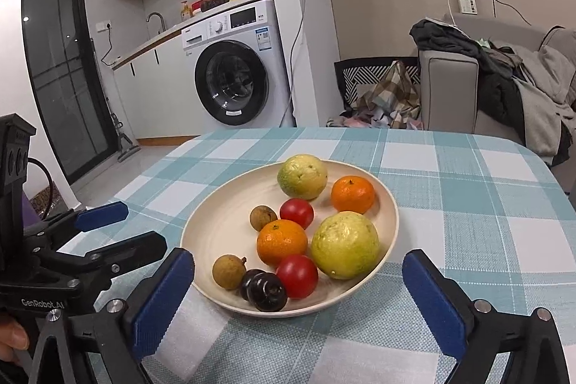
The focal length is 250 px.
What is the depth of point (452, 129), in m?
0.778
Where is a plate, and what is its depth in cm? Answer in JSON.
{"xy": [218, 229], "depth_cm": 25.3}
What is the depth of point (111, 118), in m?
1.842
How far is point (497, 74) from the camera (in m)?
0.619
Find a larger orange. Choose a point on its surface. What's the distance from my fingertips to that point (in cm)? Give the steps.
Where the fingertips would meet: at (300, 252), depth ≈ 12.9 cm
Larger orange: at (283, 238), depth ≈ 18.5 cm
Forward = object depth − fingertip depth = 18.5 − 12.9 = 5.6 cm
Right of the fingertips ≈ -1.3 cm
Down from the fingertips ≈ 0.5 cm
Total distance = √(forward² + right² + down²) = √(5.6² + (-1.3)² + 0.5²) = 5.8 cm
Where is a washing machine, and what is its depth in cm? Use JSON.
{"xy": [253, 102], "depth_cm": 122.2}
